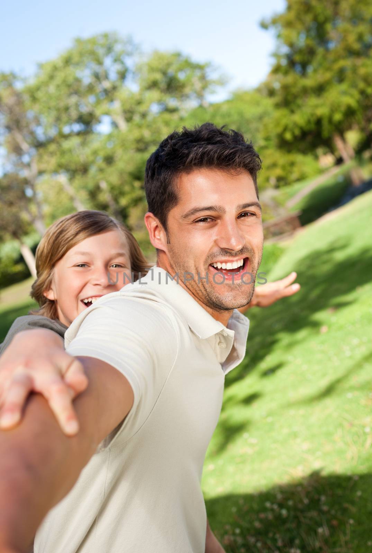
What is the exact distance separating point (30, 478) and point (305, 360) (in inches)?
274

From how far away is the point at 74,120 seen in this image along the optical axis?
1467 inches

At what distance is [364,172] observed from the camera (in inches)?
1296

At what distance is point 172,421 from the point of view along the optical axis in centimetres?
145

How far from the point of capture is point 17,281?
40.9 metres

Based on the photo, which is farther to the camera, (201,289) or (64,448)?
(201,289)

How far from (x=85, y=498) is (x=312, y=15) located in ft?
98.7

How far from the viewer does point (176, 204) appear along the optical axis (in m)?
2.00

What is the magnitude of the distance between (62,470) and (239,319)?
1.70 meters

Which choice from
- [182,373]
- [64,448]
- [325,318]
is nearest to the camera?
[64,448]

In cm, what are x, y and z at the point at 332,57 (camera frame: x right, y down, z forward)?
(815, -1226, 2603)

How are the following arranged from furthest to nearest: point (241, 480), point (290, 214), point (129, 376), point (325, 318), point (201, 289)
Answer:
1. point (290, 214)
2. point (325, 318)
3. point (241, 480)
4. point (201, 289)
5. point (129, 376)

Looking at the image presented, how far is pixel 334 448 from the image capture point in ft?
15.3

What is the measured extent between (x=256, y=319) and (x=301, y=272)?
118 inches

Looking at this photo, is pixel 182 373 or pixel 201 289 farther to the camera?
pixel 201 289

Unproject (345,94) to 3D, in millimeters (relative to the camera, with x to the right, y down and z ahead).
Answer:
(8817, -10048, 25719)

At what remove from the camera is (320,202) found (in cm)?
3503

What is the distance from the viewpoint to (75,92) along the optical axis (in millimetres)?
37344

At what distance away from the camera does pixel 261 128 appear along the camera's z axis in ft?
112

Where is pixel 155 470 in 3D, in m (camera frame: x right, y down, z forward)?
(-0.10, 0.60, 1.45)

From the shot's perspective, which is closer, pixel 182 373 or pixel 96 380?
pixel 96 380

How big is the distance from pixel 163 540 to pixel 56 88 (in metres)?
38.6

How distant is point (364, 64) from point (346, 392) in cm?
2502
